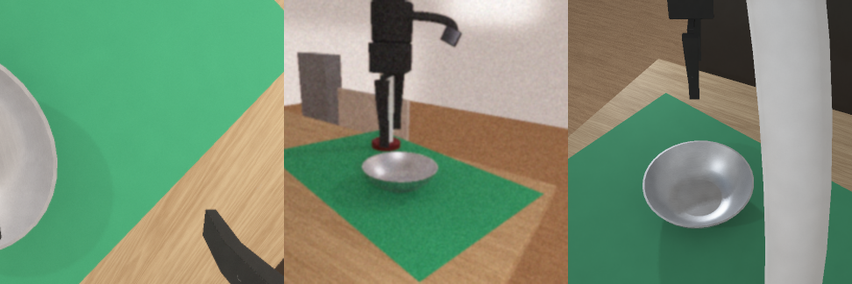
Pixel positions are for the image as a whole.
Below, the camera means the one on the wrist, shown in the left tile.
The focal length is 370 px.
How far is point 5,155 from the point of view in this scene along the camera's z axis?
0.313 m

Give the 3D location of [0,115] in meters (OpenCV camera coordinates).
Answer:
(-0.116, -0.022, 0.302)

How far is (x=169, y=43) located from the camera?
0.306 metres

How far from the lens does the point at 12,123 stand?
11.98 inches

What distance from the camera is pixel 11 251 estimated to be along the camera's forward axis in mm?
344

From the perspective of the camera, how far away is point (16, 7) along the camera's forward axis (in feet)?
0.941

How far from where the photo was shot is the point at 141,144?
0.327 metres

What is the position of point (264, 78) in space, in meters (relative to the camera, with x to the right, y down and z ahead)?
(0.099, -0.050, 0.321)

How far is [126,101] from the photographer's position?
0.315 metres

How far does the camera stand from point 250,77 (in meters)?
0.320

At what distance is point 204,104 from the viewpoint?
0.322 m
